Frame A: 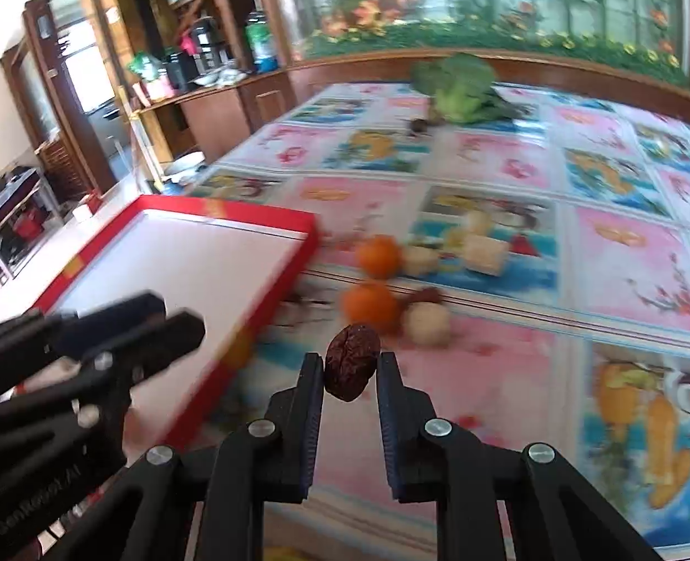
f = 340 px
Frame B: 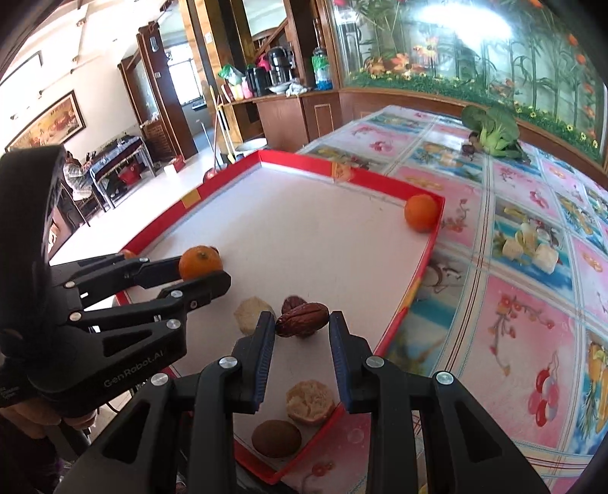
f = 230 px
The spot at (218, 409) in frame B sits 2.2 inches from the camera.
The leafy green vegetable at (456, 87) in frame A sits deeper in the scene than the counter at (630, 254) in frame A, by 7.3 inches.
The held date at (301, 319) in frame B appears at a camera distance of 4.8 inches.
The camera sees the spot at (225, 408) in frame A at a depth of 7.5 inches.
